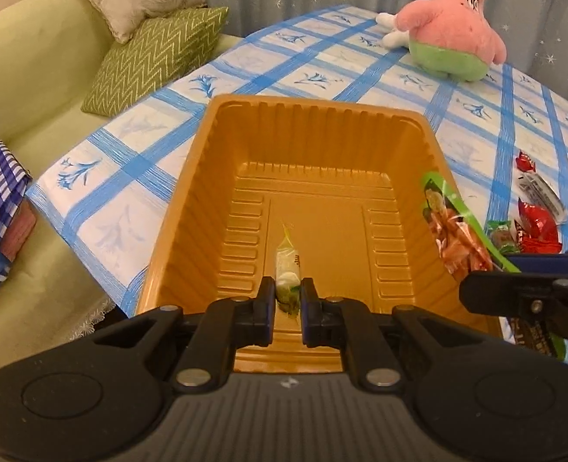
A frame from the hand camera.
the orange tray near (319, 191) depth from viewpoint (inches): 12.0
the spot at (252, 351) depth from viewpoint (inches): 8.4
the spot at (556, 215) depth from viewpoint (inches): 11.0
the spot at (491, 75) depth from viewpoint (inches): 20.9
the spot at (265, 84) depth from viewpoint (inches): 16.6
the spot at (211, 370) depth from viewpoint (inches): 2.5
